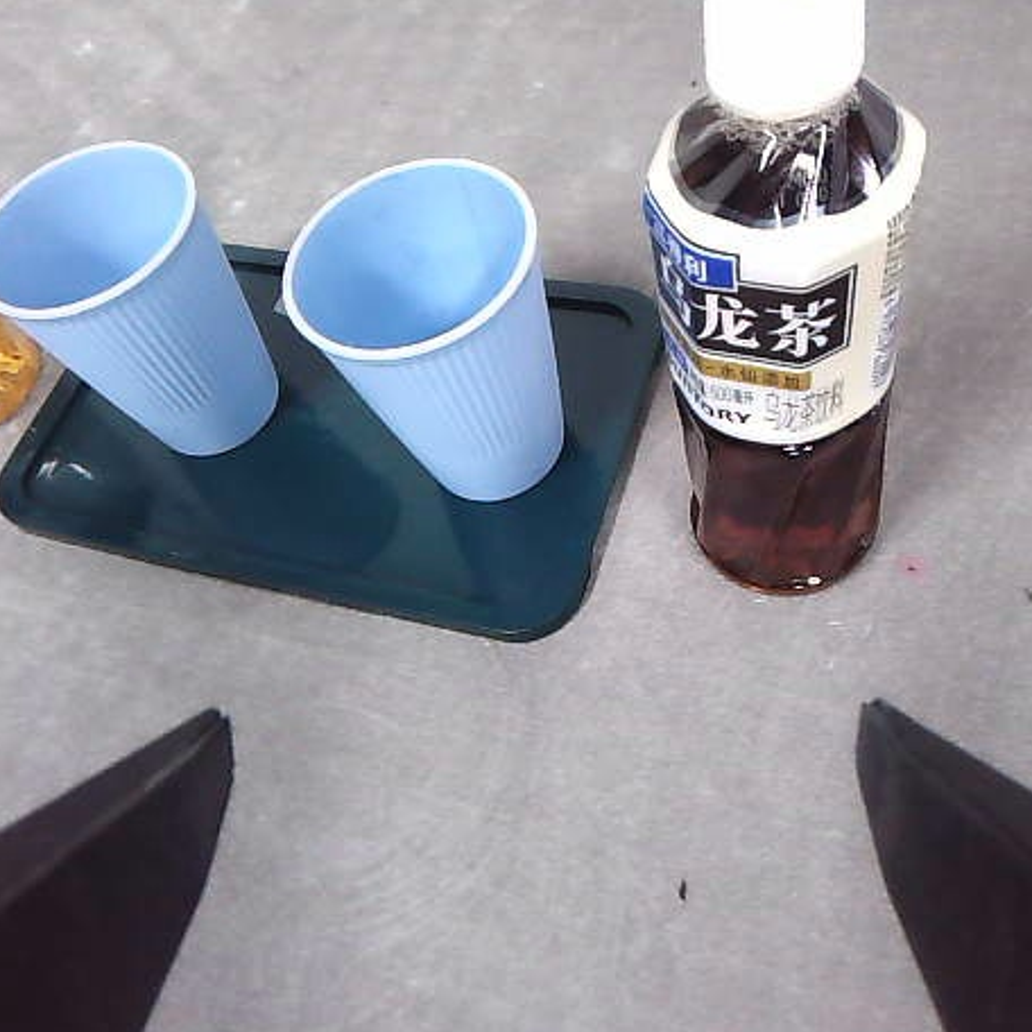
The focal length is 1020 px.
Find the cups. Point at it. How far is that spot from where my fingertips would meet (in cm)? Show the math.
Where the fingertips would meet: pixel (550, 739), depth ≈ 12.3 cm
Cups: pixel (130, 295), depth ≈ 34.3 cm
Forward = object depth - fingertip depth = 34.3 - 12.3 = 22.0 cm
Right of the fingertips ≈ -13.9 cm
Down from the fingertips ≈ -9.7 cm
Distance = √(forward² + right² + down²) = √(22.0² + (-13.9)² + (-9.7)²) = 27.8 cm
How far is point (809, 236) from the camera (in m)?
0.21
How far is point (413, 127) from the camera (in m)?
0.52
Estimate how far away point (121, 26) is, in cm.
61.7
